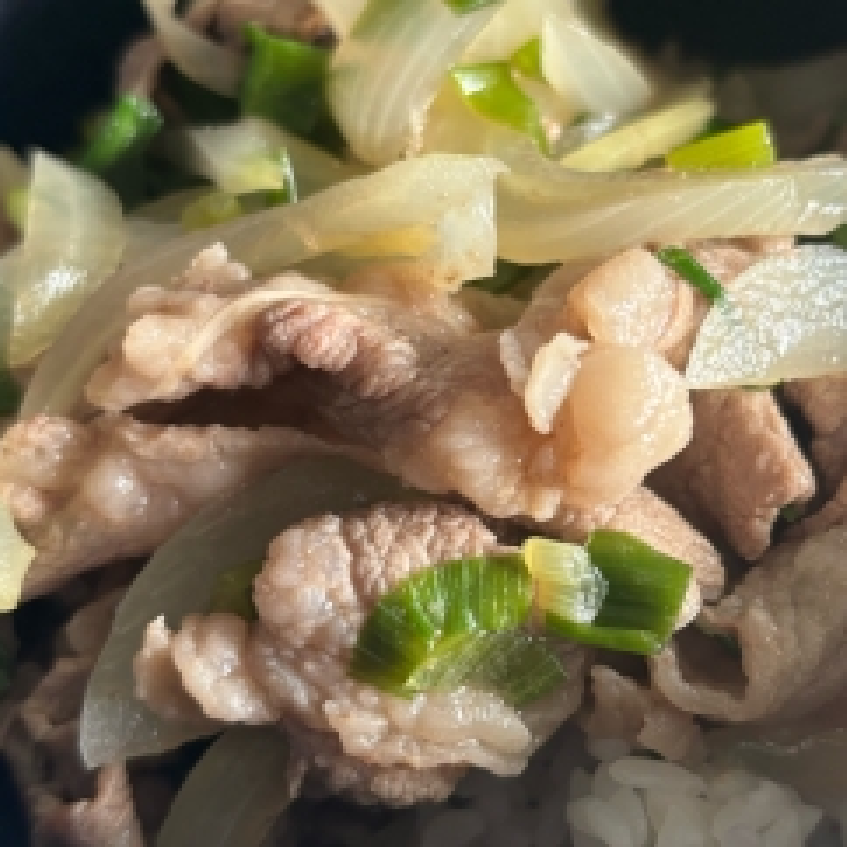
Q: distance between the sliced beef located at (404, 390) and the sliced onion located at (288, 239)?
2.5 centimetres
Need depth of the white steamed rice from the camera.
26.6 centimetres
what is distance between the spot at (596, 467) and the white steamed rice located at (698, 841)
4.2 centimetres
Need depth of the sliced onion located at (288, 239) from the camera.
27.4 centimetres
Camera distance of the sliced beef located at (404, 390)?
26.0 centimetres
Under 20 centimetres from the camera, the spot at (642, 698)? Reply YES or NO.
NO
What distance is the spot at (817, 670) from the camera at?
26.6 centimetres
Depth to the spot at (47, 719), please.
26.7 centimetres
